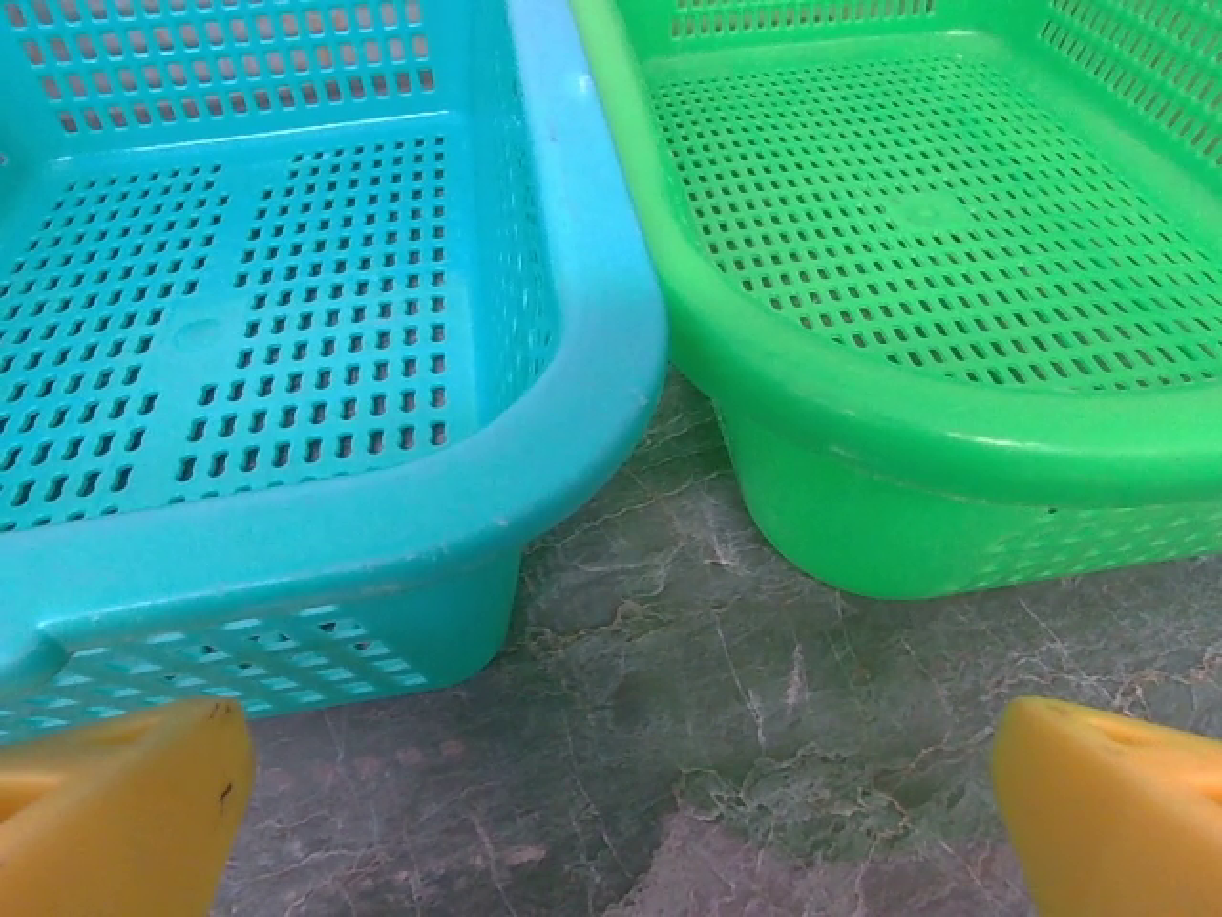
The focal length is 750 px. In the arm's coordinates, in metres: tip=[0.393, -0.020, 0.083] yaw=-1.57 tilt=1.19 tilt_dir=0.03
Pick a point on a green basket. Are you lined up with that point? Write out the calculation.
Green basket: pixel (930, 218)
Where the gripper would land if it went straight down: (645, 869)
Error right in the picture ≈ 0.112 m
Error up in the picture ≈ 0.216 m
Picture right, in the arm's axes = (cos(yaw), sin(yaw)) = (cos(-1.57), sin(-1.57)) = (0.001, -1.000)
Picture up, in the arm's axes = (-sin(yaw), cos(yaw)) = (1.000, 0.001)
Move = error right * picture right + error up * picture up = 0.112 * (0.001, -1.000) + 0.216 * (1.000, 0.001) = (0.216, -0.112) m
Target = tip + move = (0.393, -0.020) + (0.216, -0.112) = (0.609, -0.132) m
Distance to move = sqrt(0.216^2 + (-0.112)^2) = 0.243 m
Lined up (within 0.02 m)? 0.243 >= 0.02, so no
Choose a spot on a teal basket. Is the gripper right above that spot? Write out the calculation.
Teal basket: pixel (333, 325)
Where the gripper would land if it went straight down: (645, 869)
Error right in the picture ≈ -0.101 m
Error up in the picture ≈ 0.162 m
Picture right, in the arm's axes = (cos(yaw), sin(yaw)) = (cos(-1.57), sin(-1.57)) = (0.001, -1.000)
Picture up, in the arm's axes = (-sin(yaw), cos(yaw)) = (1.000, 0.001)
Move = error right * picture right + error up * picture up = -0.101 * (0.001, -1.000) + 0.162 * (1.000, 0.001) = (0.162, 0.101) m
Target = tip + move = (0.393, -0.020) + (0.162, 0.101) = (0.555, 0.081) m
Distance to move = sqrt(0.162^2 + 0.101^2) = 0.191 m
Lined up (within 0.02 m)? 0.191 >= 0.02, so no
